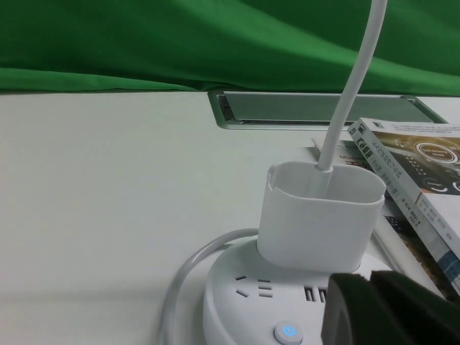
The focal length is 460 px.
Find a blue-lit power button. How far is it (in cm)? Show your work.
Position in the image: (289, 336)
Endpoints: (274, 333), (302, 333)
Size in pixels = 302 - 274 = 28 px
True size ~ 1.6 cm
Depth = focal length * true size / size in pixels = 460 * 1.6 / 28 = 26.3 cm
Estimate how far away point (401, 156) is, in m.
0.424
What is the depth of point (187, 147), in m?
0.499
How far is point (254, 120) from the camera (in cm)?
55.7
